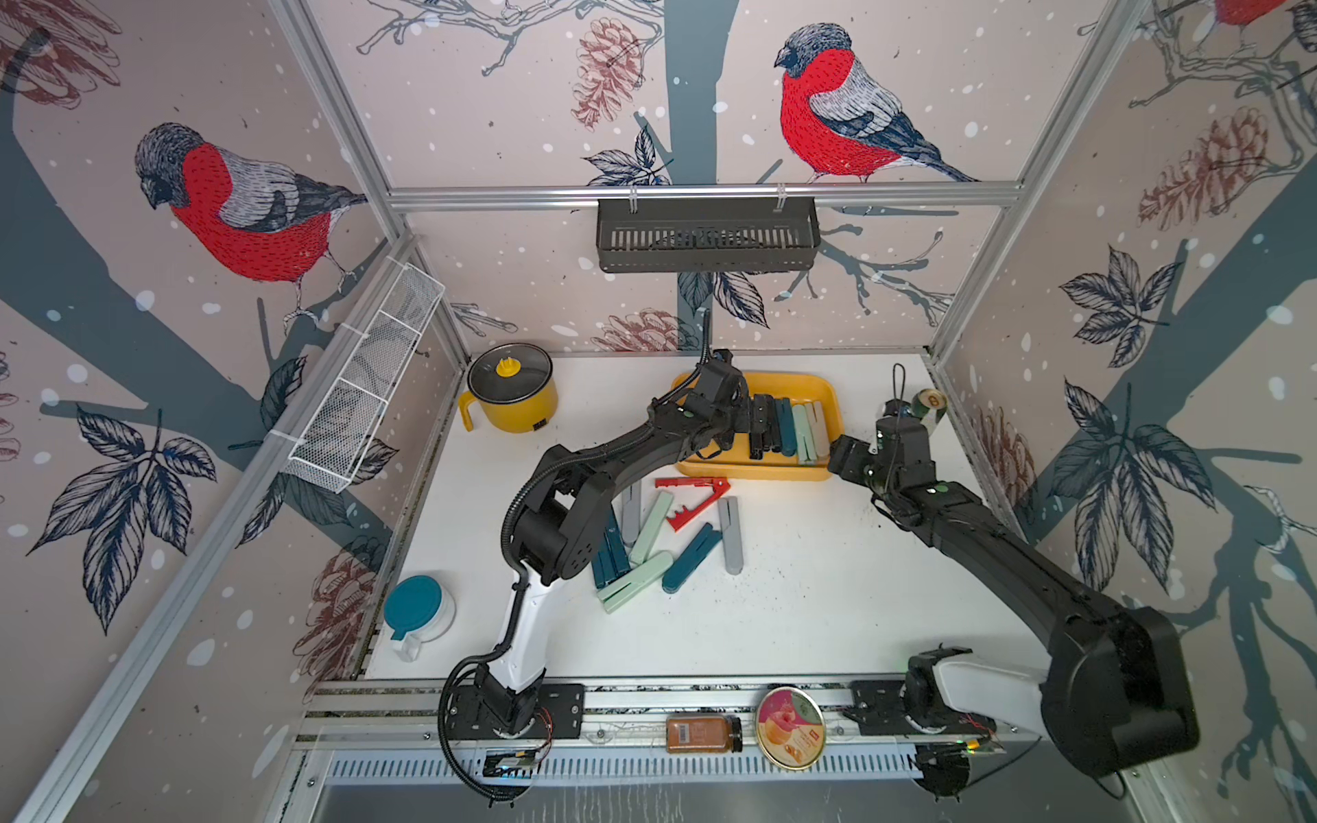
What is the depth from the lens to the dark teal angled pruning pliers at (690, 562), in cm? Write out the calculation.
Edges: (666, 592), (715, 531)
Real size: about 13.7 cm
Size in pixels = sqrt((715 - 666)^2 + (592 - 531)^2) = 78 px
Focal length: about 500 px
Depth = focal length * real size / size in pixels = 500 * 13.7 / 78 = 87.8 cm
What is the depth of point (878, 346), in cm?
126.9
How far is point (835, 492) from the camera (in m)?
0.986
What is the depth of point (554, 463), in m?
0.563
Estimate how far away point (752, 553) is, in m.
0.906
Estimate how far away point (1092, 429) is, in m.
0.777
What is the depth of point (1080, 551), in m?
0.826
